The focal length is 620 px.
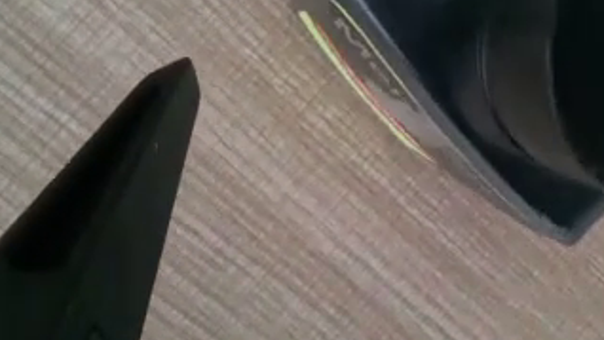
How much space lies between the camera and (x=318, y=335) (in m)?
0.223

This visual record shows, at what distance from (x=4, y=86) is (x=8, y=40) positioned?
0.014 meters

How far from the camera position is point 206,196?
20.9cm

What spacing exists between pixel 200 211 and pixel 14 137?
0.060m

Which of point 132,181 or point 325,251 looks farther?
point 325,251

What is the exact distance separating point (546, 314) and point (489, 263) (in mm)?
31

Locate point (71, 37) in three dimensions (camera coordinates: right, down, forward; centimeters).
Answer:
(-6.9, -4.0, 19.4)

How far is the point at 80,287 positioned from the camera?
8.2 centimetres

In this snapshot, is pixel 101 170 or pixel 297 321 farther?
pixel 297 321

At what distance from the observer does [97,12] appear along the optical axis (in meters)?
0.193

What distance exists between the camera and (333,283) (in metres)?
0.221

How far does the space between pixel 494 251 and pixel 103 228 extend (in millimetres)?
165

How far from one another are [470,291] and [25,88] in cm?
16.2

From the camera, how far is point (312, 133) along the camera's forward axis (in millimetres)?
208

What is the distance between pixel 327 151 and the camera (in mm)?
210

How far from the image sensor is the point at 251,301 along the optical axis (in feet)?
0.718

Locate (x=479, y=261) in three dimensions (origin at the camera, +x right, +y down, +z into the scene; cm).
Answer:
(6.5, 3.3, 22.3)

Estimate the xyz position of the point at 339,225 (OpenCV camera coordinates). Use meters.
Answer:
(0.013, 0.019, 0.218)

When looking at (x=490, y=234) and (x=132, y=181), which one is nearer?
(x=132, y=181)

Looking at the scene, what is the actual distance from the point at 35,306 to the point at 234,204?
13.3 cm

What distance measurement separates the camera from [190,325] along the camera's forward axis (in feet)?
0.710
